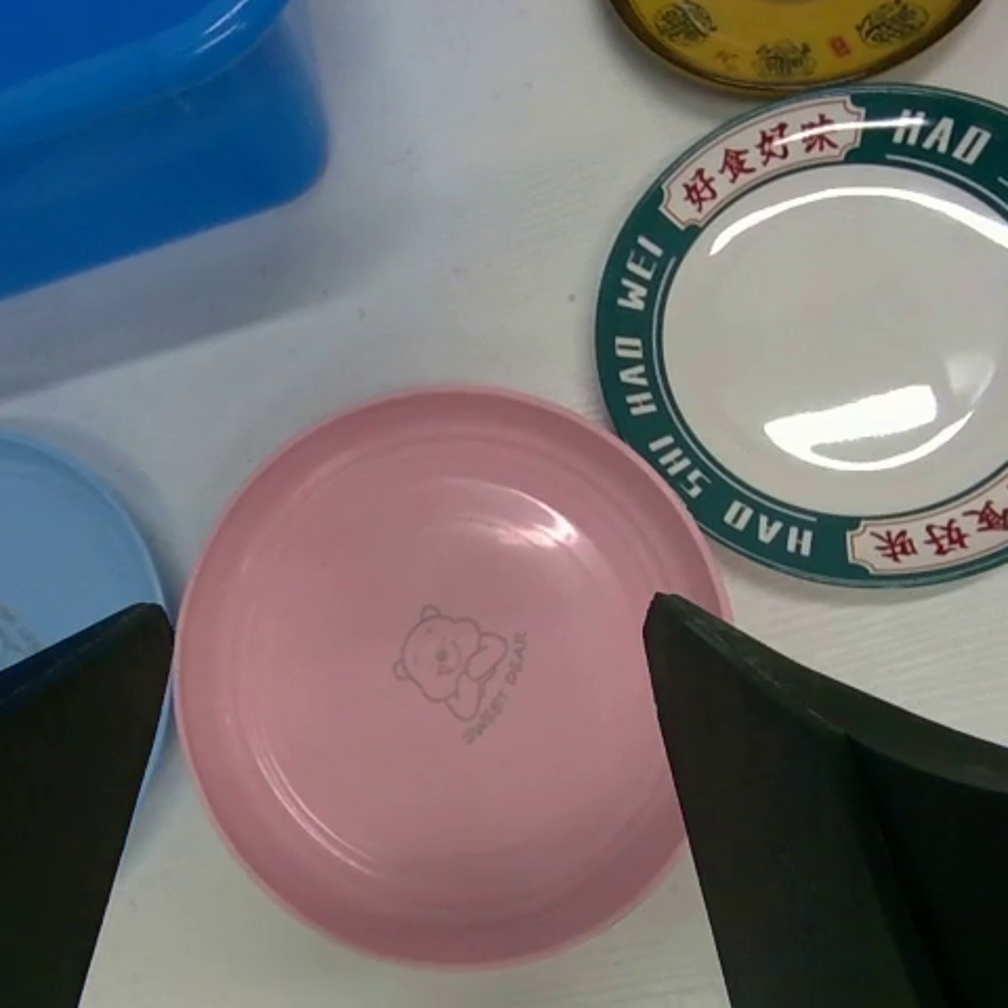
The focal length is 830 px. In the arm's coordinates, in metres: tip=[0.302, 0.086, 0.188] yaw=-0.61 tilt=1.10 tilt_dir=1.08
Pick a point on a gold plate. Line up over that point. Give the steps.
Gold plate: at (754, 47)
Where the gripper would land: (526, 654)
Offset right in the image ≈ 0.098 m
Offset up in the image ≈ 0.227 m
Image right, in the arm's axes = (cos(yaw), sin(yaw)) = (cos(-0.61), sin(-0.61)) = (0.820, -0.573)
Image up, in the arm's axes = (-sin(yaw), cos(yaw)) = (0.573, 0.820)
Move = offset right · image right + offset up · image up = 0.098 · (0.820, -0.573) + 0.227 · (0.573, 0.820) = (0.210, 0.130) m
Target = tip + move = (0.302, 0.086) + (0.210, 0.130) = (0.512, 0.216) m
Distance to move = √(0.210² + 0.130²) = 0.247 m
Lined up to begin with (within 0.02 m)? 0.247 ≥ 0.02, so no
